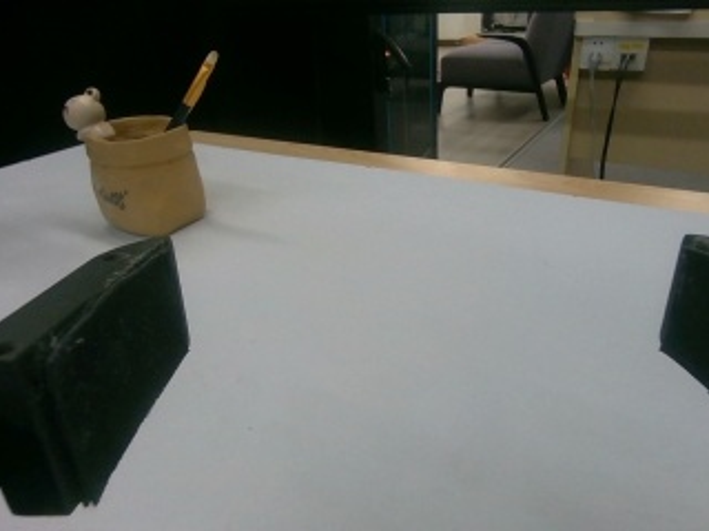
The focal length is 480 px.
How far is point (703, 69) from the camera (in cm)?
126.4
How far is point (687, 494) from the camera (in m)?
0.168
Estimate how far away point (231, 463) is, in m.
0.192
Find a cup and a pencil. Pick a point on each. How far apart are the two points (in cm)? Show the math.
Cup: pixel (142, 164), depth ≈ 34.3 cm
Pencil: pixel (191, 96), depth ≈ 35.6 cm
Difference in the image plane ≈ 6.1 cm
Depth difference = 35.6 - 34.3 = 1.3 cm
Straight-line distance = √(difference in the image plane² + depth difference²) = √(6.1² + 1.3²) = 6.2 cm
